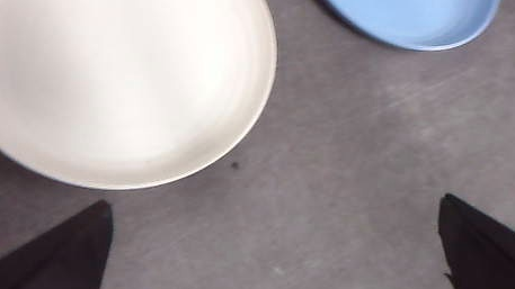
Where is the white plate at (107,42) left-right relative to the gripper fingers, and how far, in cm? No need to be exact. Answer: It comes to 12 centimetres left.
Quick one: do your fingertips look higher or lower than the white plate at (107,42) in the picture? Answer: In the picture, the fingertips appear lower than the white plate at (107,42).
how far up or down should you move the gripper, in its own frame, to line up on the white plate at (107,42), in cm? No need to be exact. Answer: The gripper should go 2 centimetres down.
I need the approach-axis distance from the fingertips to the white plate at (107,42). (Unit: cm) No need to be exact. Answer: Approx. 23 centimetres.
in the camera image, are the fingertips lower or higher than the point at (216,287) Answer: In the camera image, the fingertips appear higher than the point at (216,287).
